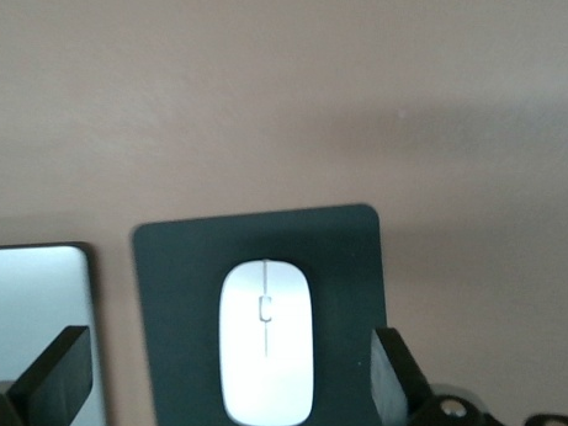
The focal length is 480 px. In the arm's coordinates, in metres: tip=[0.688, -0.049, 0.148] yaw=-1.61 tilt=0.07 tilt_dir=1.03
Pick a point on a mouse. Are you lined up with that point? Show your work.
Mouse: at (264, 344)
Going straight down, the gripper lands at: (259, 254)
Error right in the image ≈ 0.003 m
Error up in the image ≈ -0.054 m
Image right, in the arm's axes = (cos(yaw), sin(yaw)) = (cos(-1.61), sin(-1.61)) = (-0.039, -0.999)
Image up, in the arm's axes = (-sin(yaw), cos(yaw)) = (0.999, -0.039)
Move = error right × image right + error up × image up = 0.003 × (-0.039, -0.999) + (-0.054) × (0.999, -0.039) = (-0.054, -0.001) m
Goal = tip + move = (0.688, -0.049) + (-0.054, -0.001) = (0.634, -0.050) m
Length of the move = √((-0.054)² + (-0.001)²) = 0.054 m
Lined up (within 0.02 m)? 0.054 ≥ 0.02, so no
